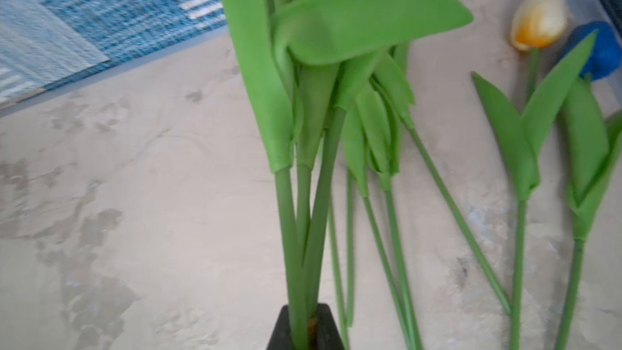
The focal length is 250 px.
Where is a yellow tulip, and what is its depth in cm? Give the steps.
Location: (539, 24)
Endpoints: (521, 5), (559, 38)
Span in pixels = sqrt((559 - 521)^2 + (38 - 5)^2) = 50 px
True span: about 3.8 cm
Distance from the camera = focal length * true span / span in pixels = 250 * 3.8 / 50 = 19.0 cm
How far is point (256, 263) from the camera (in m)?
0.232
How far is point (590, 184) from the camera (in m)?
0.175
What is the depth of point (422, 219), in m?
0.206
